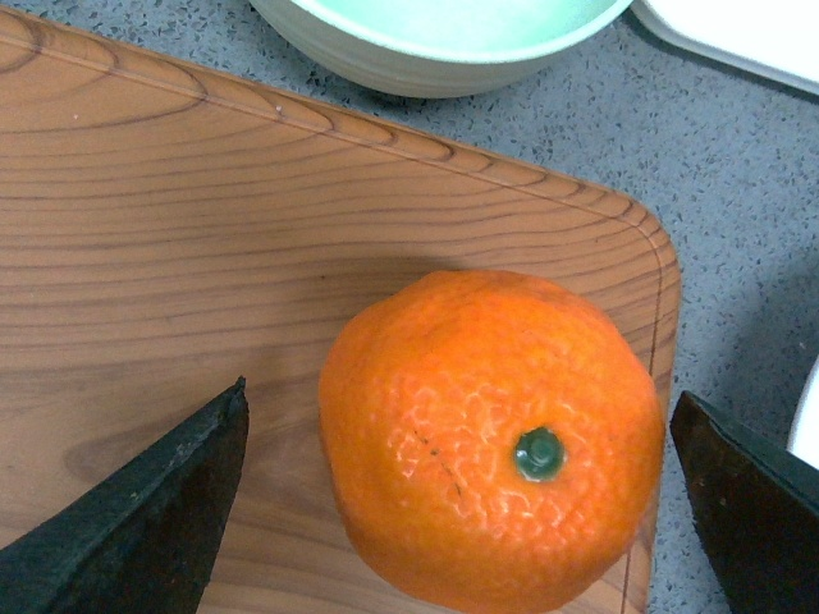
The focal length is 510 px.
With respect to the gripper tips, the lateral displacement of the orange seen at (492, 435) is 0.3 centimetres to the right.
